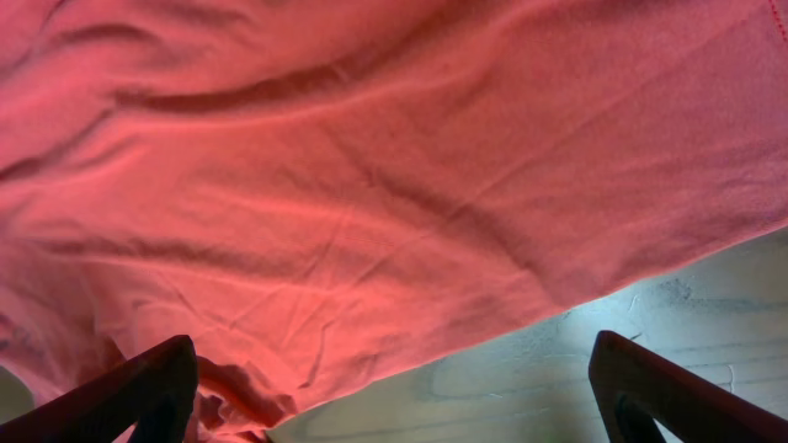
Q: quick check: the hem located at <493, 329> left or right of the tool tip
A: Right.
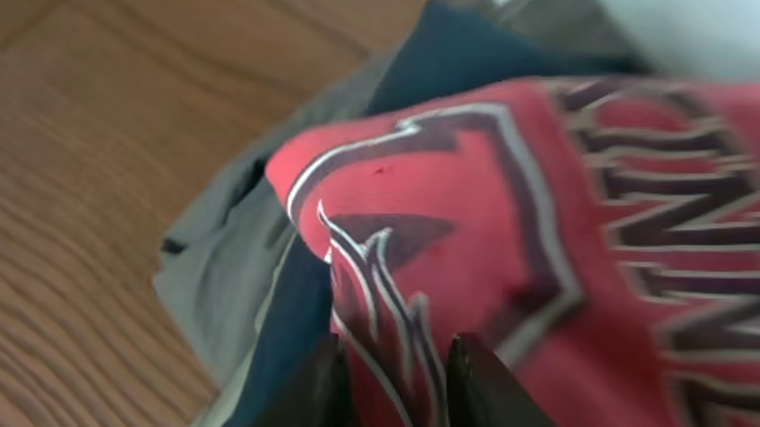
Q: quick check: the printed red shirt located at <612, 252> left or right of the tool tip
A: Right.
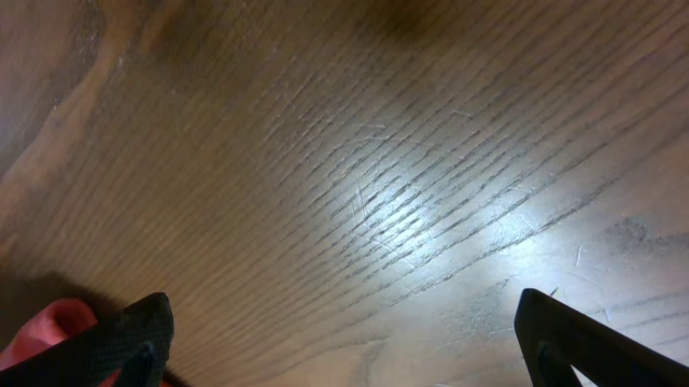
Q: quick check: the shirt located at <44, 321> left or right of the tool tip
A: Left.
